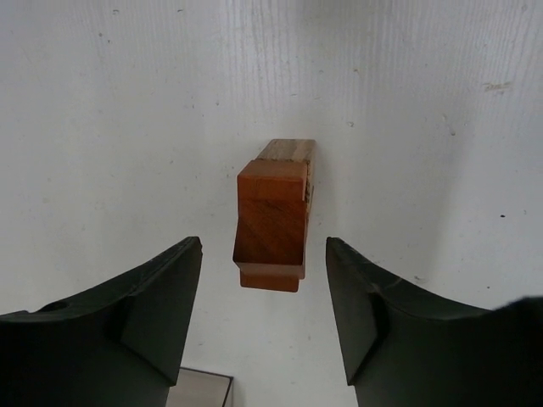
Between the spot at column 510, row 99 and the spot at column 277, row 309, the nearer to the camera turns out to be the spot at column 510, row 99.
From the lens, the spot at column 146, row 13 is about 21 cm away.
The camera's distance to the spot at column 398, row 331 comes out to 6 cm.
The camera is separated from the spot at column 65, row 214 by 28 cm.
